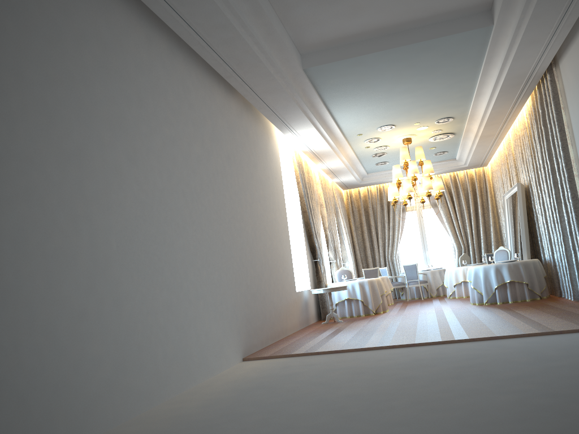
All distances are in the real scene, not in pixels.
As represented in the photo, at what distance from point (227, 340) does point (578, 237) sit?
245 inches

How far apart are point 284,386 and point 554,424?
104 inches

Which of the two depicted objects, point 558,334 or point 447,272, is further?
point 447,272

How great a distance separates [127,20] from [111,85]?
0.96 m

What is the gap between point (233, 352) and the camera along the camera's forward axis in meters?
6.75

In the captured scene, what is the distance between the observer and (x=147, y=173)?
207 inches

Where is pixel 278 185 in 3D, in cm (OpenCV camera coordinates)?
(-23, -66, 1034)

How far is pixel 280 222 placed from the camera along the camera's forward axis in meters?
10.0

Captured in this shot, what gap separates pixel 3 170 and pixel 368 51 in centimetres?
588

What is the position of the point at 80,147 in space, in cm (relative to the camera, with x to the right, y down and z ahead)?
(-177, -59, 425)

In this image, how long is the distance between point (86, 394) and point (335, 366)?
9.19ft

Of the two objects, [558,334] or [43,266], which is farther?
[558,334]

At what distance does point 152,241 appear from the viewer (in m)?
5.15

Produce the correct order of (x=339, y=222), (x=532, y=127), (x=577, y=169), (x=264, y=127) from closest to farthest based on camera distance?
(x=577, y=169) < (x=264, y=127) < (x=532, y=127) < (x=339, y=222)

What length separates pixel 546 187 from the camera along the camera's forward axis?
10.1m

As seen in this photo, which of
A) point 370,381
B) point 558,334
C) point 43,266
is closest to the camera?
point 43,266

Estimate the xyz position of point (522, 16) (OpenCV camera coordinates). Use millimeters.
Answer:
(3144, -2702, 6760)

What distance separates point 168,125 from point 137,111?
25.9 inches

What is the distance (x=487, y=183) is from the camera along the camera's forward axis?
668 inches

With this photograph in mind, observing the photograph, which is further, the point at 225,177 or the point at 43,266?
the point at 225,177

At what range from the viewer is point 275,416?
12.6 feet

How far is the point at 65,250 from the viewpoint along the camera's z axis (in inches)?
153

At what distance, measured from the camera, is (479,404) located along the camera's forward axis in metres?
3.50
